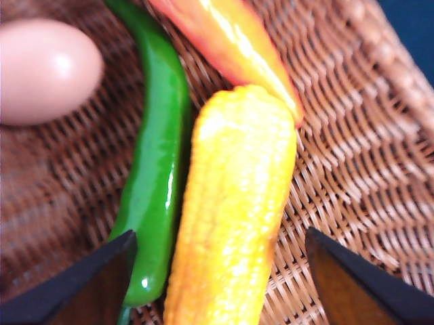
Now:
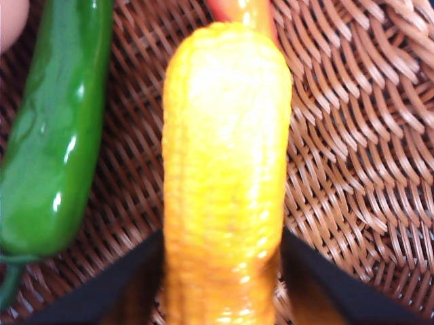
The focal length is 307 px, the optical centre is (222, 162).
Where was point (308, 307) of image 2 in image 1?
on the gripper
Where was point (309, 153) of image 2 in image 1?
[326, 195]
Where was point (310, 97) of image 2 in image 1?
[326, 147]
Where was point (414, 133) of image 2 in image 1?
[417, 180]
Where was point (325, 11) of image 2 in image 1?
[338, 79]
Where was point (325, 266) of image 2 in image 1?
on the gripper
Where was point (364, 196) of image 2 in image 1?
[376, 235]
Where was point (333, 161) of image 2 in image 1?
[348, 203]
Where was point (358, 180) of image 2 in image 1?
[370, 220]
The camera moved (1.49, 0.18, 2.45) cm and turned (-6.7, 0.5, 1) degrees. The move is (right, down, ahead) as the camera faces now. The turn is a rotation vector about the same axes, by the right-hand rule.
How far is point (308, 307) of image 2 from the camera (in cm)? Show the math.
Match in image 1: it moves with the camera, so can't triangulate
Estimated depth ≈ 9.1 cm
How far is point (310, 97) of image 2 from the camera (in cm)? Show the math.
Match in image 1: (326, 147)
Lens distortion: small
Without the rotation = (326, 147) rotated by (6.7, -0.5, -1) degrees = (324, 109)
Disparity in x = 324 − 310 = 14 px
Pixels from centre = 324 − 222 = 102 px
Depth = (focal length × move right − pixels from centre × move ahead) / disparity = (307 × 1.49 − 102 × 2.45) / 14 = (457.43 − 249.9) / 14 = 207.53 / 14 = 14.8 cm
